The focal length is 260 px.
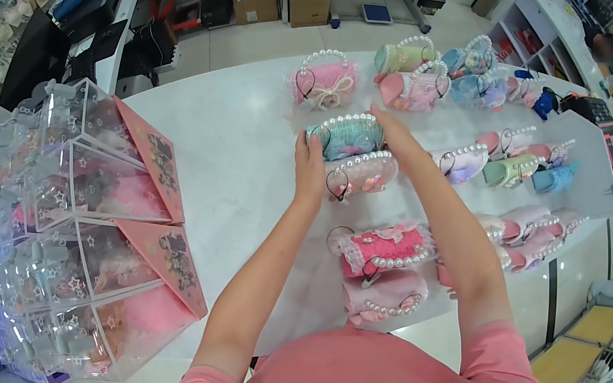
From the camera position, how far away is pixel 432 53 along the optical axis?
20.56 inches

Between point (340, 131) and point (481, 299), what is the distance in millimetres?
357

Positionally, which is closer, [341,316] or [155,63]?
[341,316]

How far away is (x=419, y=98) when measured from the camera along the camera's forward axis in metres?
0.530

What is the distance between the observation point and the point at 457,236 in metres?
0.329

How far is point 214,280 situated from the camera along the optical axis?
50.7 cm

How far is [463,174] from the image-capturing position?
48.5 cm

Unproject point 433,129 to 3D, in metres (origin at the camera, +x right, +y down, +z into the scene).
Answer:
(0.324, -0.161, 0.605)

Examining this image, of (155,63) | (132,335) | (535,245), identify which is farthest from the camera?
(155,63)

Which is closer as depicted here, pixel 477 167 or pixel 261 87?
pixel 477 167

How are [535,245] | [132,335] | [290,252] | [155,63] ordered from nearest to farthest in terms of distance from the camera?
[132,335]
[290,252]
[535,245]
[155,63]

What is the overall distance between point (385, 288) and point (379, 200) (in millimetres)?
198

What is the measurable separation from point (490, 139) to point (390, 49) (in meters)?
0.323

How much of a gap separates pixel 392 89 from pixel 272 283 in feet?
1.596

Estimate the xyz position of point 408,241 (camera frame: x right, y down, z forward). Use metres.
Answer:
(0.170, 0.081, 0.410)

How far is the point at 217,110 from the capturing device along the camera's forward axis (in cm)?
54.4

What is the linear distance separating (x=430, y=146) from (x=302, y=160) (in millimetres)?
356

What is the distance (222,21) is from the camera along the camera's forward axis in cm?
175.9

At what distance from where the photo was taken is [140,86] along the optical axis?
1.191m

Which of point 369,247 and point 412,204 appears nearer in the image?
point 369,247

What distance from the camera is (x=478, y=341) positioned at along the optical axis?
8.29 inches

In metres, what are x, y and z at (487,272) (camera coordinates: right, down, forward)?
(0.247, 0.105, 0.282)

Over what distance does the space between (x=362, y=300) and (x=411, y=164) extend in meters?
0.241
